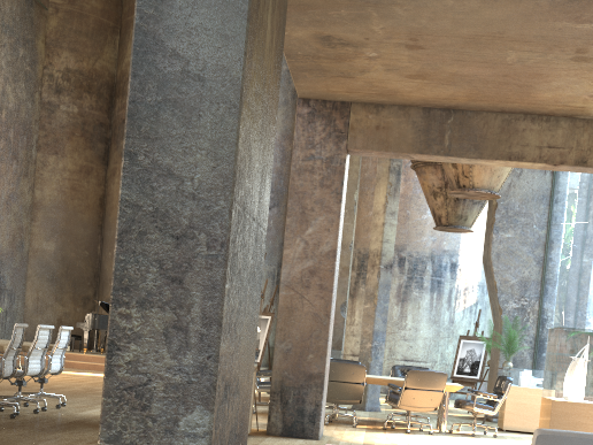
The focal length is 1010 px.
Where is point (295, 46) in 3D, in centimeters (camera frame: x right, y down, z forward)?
(-1, -161, 985)

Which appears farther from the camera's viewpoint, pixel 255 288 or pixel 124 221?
pixel 255 288

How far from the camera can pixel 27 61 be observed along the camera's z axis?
25.3 meters

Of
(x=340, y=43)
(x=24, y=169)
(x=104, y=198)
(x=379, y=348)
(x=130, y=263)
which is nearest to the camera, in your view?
(x=130, y=263)

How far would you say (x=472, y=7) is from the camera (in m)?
8.33

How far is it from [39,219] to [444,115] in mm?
16695

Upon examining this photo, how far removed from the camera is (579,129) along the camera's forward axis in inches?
453

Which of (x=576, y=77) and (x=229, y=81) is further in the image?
(x=576, y=77)

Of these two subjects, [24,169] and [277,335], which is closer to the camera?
[277,335]

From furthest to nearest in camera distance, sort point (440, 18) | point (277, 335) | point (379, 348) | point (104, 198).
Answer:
1. point (104, 198)
2. point (379, 348)
3. point (277, 335)
4. point (440, 18)

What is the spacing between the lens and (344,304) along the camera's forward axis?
60.6ft

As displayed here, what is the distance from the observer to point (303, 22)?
9110 millimetres

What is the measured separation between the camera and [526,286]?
17.7 meters

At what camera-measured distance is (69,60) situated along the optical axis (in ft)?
88.0

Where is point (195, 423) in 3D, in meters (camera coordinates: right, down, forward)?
(-0.39, 0.77, 3.83)

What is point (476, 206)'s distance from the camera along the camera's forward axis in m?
20.6

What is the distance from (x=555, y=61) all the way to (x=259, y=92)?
5779mm

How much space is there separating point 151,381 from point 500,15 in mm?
5560

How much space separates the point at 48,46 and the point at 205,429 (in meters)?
24.1

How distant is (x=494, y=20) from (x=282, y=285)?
13.8 ft

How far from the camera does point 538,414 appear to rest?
50.7ft

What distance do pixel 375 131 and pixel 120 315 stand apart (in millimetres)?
8080

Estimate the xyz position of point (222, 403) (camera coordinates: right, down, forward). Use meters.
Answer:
(-0.30, 0.72, 4.02)
